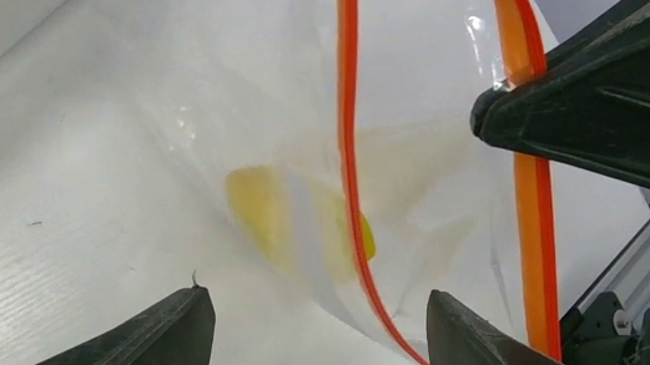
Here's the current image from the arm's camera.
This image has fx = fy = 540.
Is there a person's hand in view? No, there is no person's hand in view.
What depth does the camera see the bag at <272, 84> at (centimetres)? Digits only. 43.5
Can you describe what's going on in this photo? Dark gripper fingers surround a clear plastic bag with orange-red strips along its opening, with something yellow showing through it, above a pale surface.
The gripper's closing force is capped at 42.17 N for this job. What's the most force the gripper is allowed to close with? The closing force is capped at 42.17 N.
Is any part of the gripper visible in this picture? Yes, its dark fingers are.
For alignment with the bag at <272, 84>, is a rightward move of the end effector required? no
